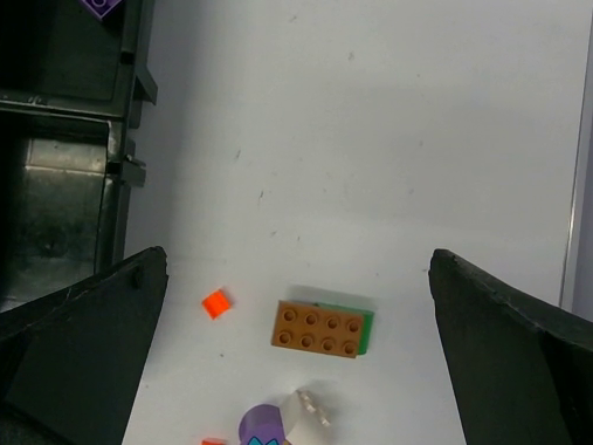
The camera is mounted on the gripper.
I'd like to know the width of the brown brick. Give it in cm. A rough figure will do.
The brown brick is approximately 3 cm in width.
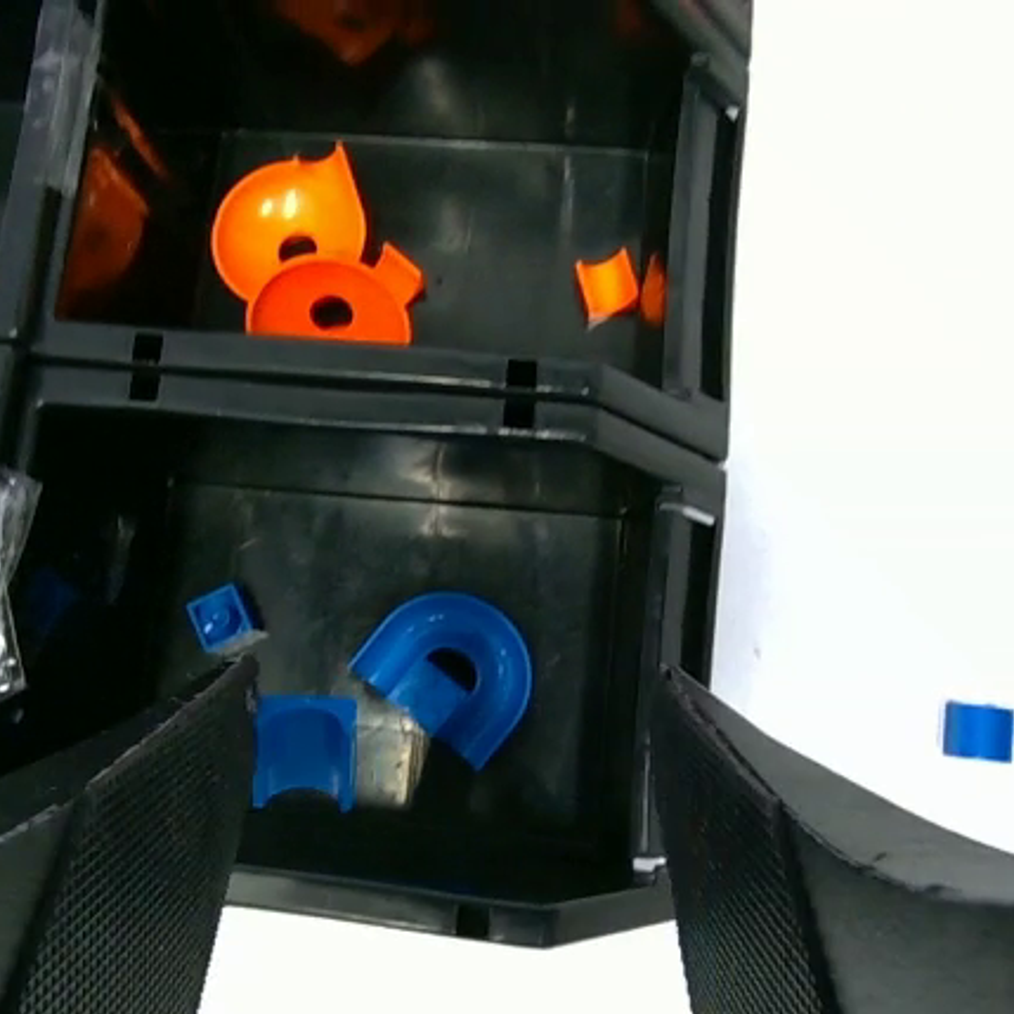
I'd like to know the width of the blue arch. Give it in cm. A rough figure will do.
The blue arch is approximately 5 cm in width.
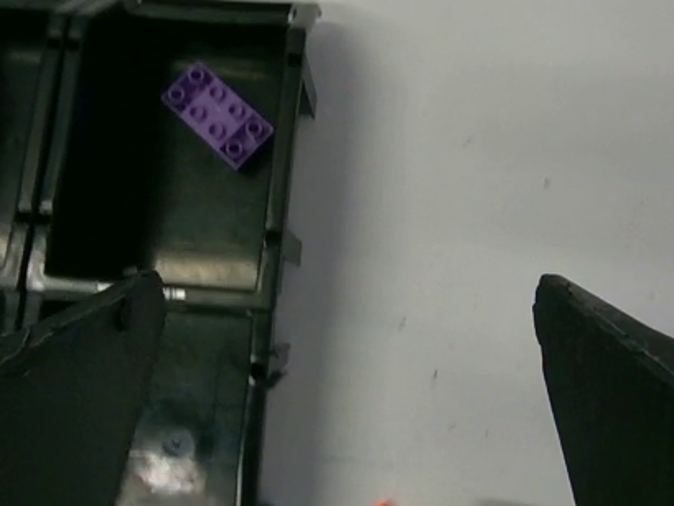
I'd like to know the width of the purple brick. Give it in cm. A rough figure will do.
The purple brick is approximately 3 cm in width.
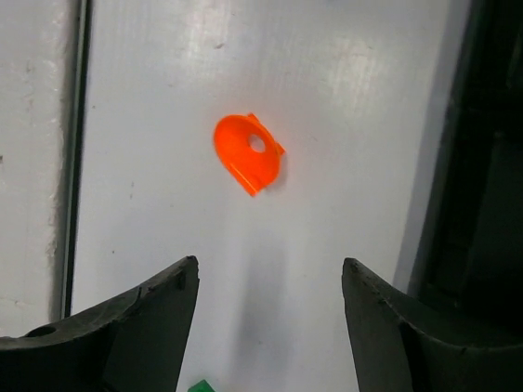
I'd like to know the width of the orange arch. Give it in cm. A rough figure will do.
The orange arch is approximately 5 cm in width.
